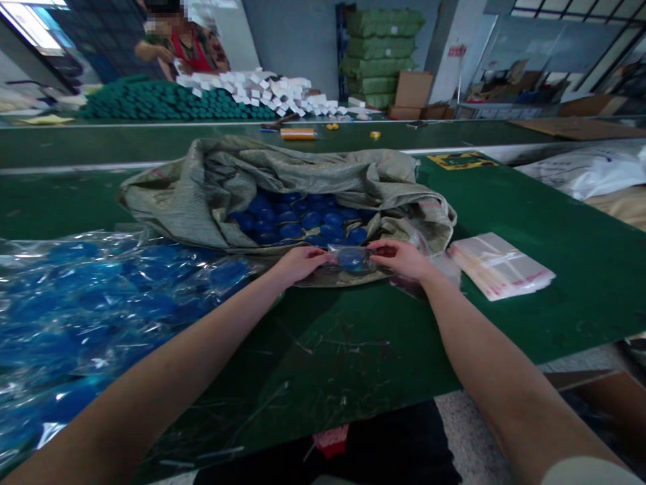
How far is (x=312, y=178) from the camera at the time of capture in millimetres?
540

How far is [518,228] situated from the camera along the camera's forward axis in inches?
18.83

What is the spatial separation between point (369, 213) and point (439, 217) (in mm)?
174

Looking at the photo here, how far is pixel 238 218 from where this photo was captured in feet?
1.60

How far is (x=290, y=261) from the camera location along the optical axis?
36.7 cm

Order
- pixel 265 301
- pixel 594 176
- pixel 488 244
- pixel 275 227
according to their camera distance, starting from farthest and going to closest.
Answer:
1. pixel 594 176
2. pixel 275 227
3. pixel 488 244
4. pixel 265 301

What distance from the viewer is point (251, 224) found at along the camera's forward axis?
493 mm

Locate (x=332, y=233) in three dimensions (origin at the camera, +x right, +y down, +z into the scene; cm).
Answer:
(2.4, -2.8, 48.2)

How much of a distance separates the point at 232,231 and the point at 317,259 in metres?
0.17

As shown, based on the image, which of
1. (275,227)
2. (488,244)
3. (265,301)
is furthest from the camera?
(275,227)

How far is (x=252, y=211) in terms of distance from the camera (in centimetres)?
54.4

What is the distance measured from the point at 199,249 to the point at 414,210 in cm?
48.2

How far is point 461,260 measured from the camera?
1.287 ft

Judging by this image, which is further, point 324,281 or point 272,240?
point 272,240

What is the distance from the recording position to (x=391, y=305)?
354mm

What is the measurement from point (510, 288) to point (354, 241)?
0.31m

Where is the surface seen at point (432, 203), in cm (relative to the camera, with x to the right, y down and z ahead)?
(22.9, -10.8, 40.7)

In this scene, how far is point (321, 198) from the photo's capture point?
23.35 inches

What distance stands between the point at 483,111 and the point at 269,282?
2.40 metres

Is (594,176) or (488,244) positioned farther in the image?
(594,176)

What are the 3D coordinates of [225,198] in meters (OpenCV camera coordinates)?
(-0.198, -0.123, 0.485)

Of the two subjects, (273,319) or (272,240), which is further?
(272,240)

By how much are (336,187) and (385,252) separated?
27.3 cm
